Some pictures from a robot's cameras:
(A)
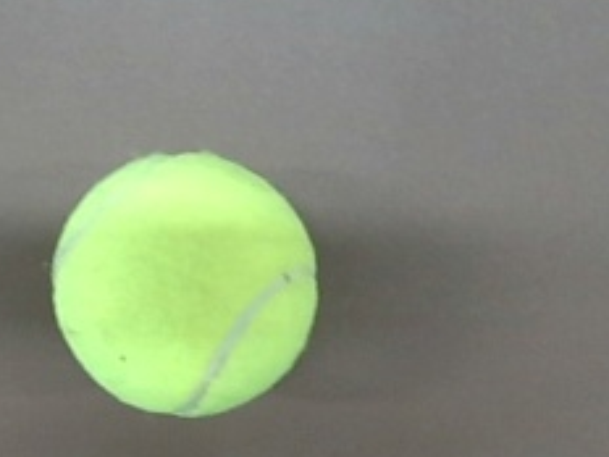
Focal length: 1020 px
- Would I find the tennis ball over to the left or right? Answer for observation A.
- left
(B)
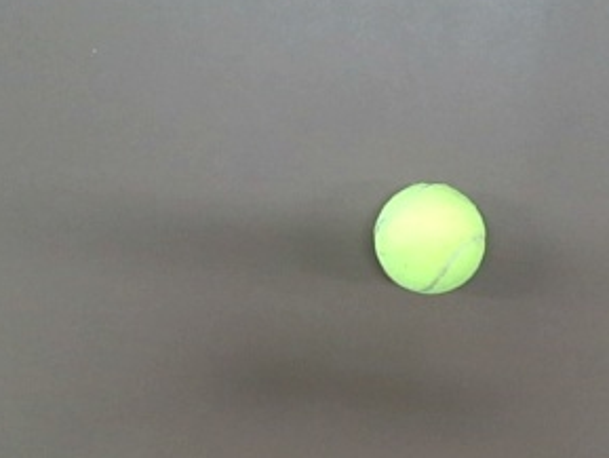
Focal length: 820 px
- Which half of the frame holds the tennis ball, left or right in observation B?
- right
